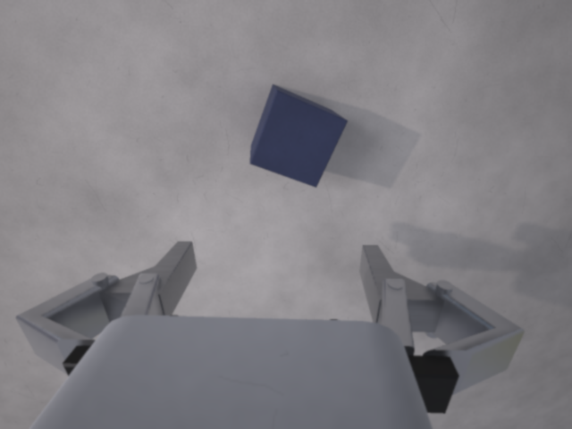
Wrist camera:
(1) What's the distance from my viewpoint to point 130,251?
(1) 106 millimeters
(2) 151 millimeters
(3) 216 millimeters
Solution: 3
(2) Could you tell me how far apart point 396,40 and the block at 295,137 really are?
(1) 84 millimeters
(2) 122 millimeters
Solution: 1
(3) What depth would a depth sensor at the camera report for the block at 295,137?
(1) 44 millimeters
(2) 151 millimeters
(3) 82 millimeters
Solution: 2
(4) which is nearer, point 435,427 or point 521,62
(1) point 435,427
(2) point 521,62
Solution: 2
